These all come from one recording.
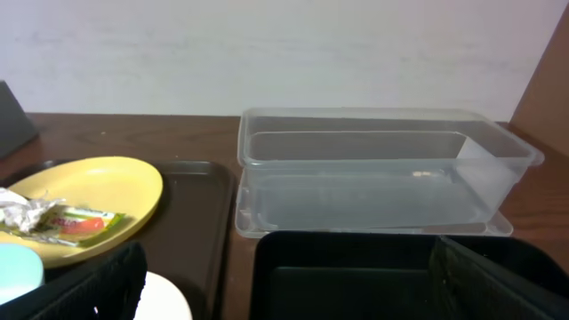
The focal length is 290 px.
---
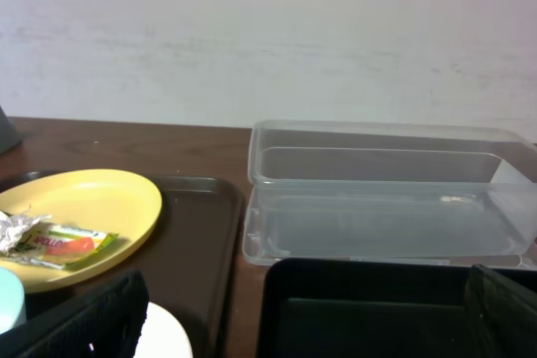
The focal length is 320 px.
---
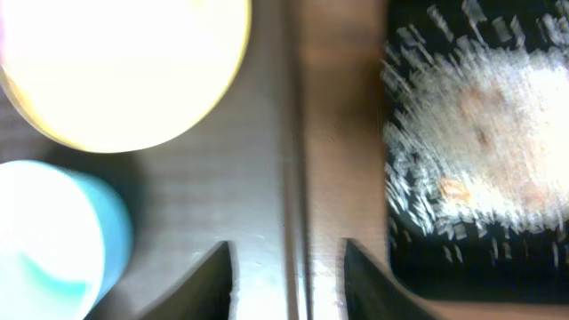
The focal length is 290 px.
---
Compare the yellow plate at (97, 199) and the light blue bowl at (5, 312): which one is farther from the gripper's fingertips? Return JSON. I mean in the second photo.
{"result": "yellow plate"}

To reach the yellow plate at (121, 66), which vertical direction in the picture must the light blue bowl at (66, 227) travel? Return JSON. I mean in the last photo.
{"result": "up"}

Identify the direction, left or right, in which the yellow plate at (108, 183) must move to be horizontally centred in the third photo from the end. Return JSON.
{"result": "right"}

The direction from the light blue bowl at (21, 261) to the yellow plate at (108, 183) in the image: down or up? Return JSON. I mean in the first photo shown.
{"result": "up"}

